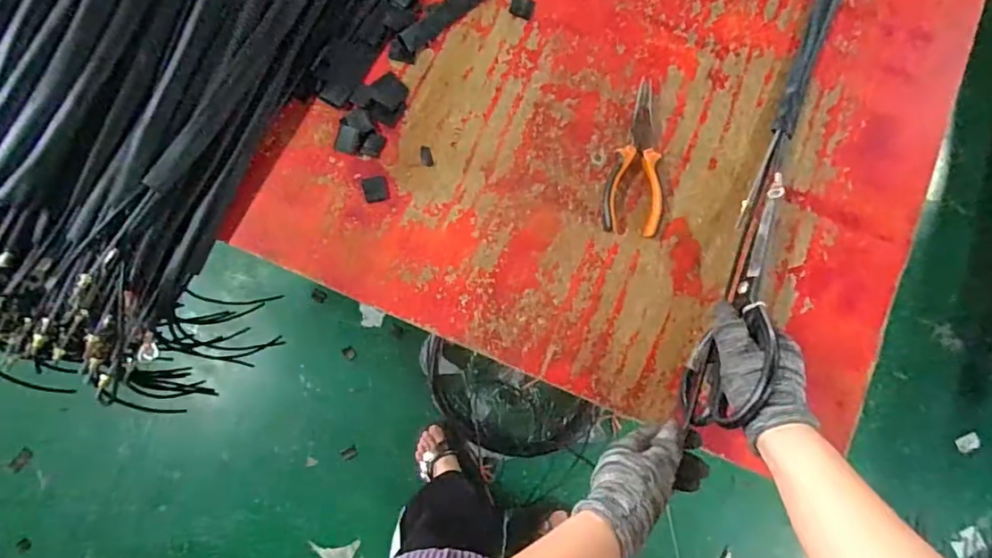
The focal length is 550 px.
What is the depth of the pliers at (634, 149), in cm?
55.1
